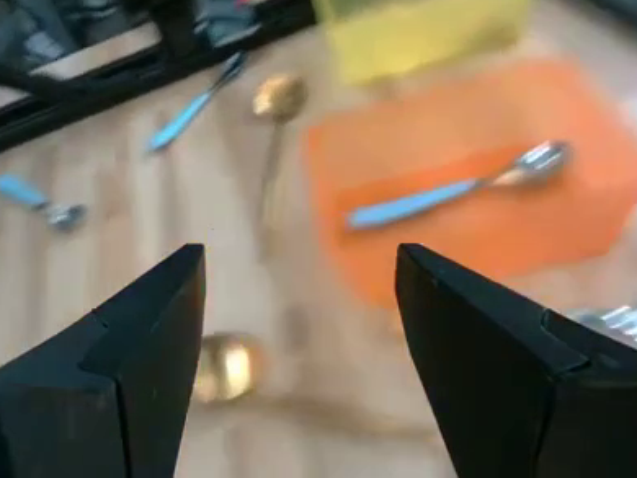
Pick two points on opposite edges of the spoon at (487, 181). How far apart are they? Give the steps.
Actual size ≈ 15.1 cm
Opposite edges: (358, 228), (570, 152)
Apparent size = √((570 - 358)² + (228 - 152)²) = 225 px
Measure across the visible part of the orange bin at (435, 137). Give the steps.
Actual size ≈ 13.9 cm
Opposite edges: (458, 80), (507, 276)
Apparent size = √((507 - 458)² + (276 - 80)²) = 202 px
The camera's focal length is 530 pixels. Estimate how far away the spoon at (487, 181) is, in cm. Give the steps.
Distance from the camera = focal length · actual size / apparent size = 530 · 15.1 / 225 = 35.6 cm
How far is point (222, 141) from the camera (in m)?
0.51
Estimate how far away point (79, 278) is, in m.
0.44
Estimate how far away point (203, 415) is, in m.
0.32
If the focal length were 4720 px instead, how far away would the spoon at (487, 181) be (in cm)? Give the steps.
Distance from the camera = focal length · actual size / apparent size = 4720 · 15.1 / 225 = 316.8 cm
